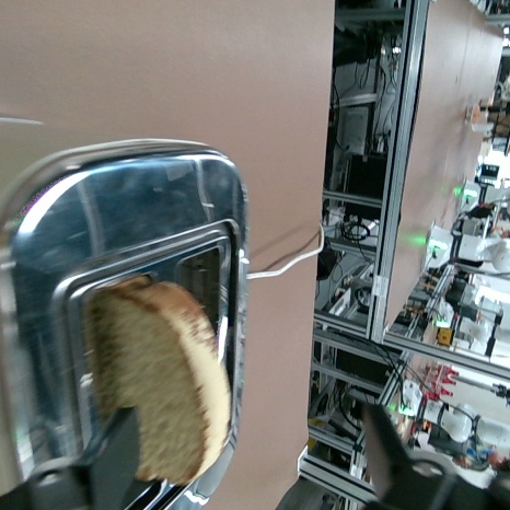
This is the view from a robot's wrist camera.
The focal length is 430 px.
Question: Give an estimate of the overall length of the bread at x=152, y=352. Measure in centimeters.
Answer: 9.6

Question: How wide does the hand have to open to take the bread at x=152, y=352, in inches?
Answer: 2.2

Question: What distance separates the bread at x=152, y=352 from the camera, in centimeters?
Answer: 17.9

